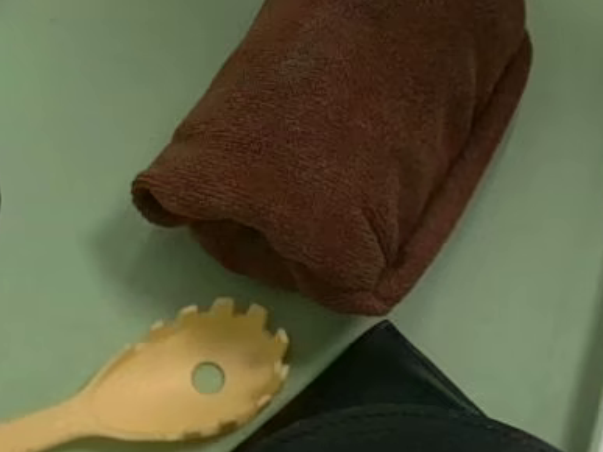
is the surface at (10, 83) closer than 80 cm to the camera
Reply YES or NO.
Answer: YES
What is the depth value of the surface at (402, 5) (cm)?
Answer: 28.5 cm
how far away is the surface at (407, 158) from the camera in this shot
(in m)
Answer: 0.277 m
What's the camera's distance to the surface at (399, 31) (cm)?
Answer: 28.2 cm
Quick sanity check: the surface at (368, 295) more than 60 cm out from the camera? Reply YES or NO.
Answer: NO
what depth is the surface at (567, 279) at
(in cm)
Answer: 32.5 cm
